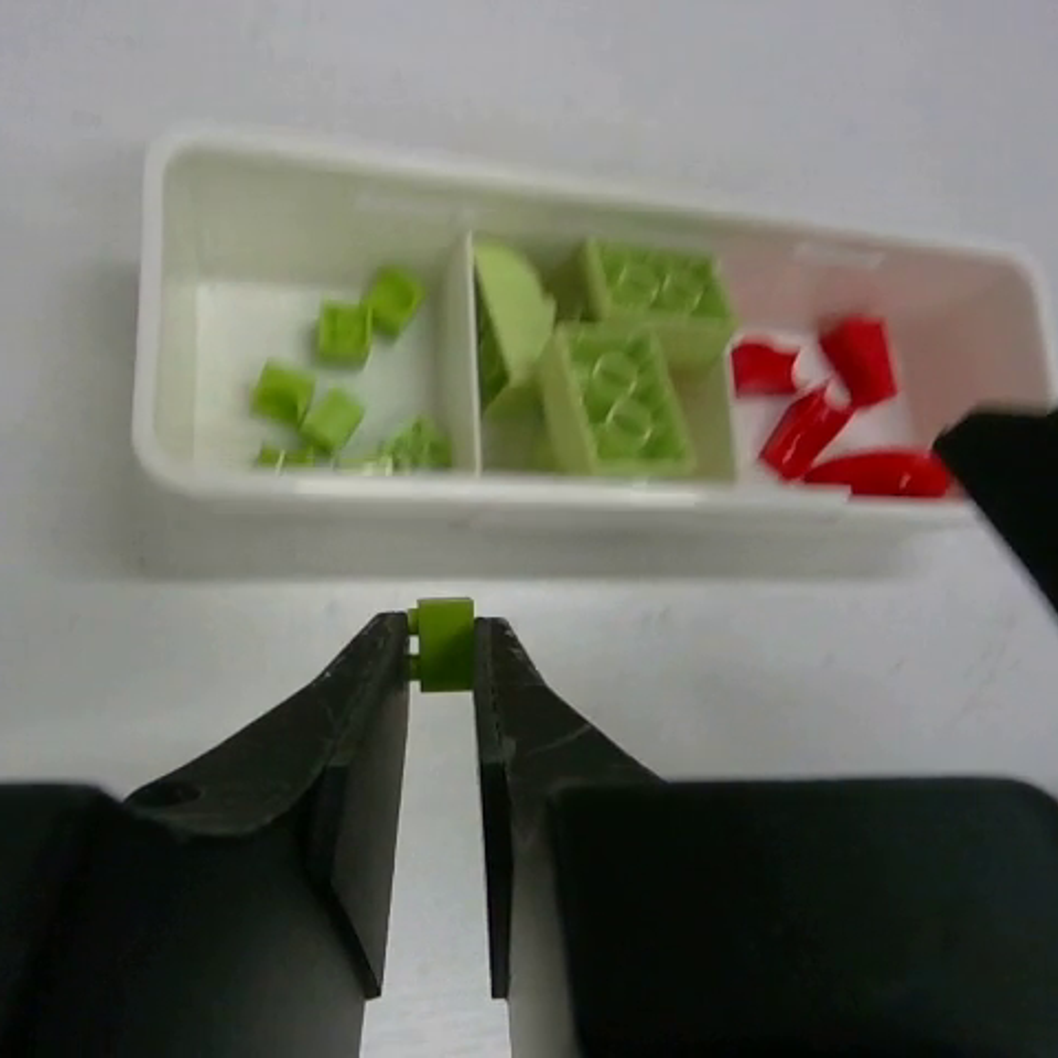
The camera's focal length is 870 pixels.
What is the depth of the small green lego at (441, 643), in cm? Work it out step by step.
Physical size ≈ 1.6 cm
Edge pixels: (441, 598), (441, 691)
Apparent size = 691 − 598 = 93 px
Distance from the camera = focal length × physical size / apparent size = 870 × 1.6 / 93 = 15.0 cm
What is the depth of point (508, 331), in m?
0.26
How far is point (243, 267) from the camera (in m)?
0.27
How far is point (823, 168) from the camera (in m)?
0.36
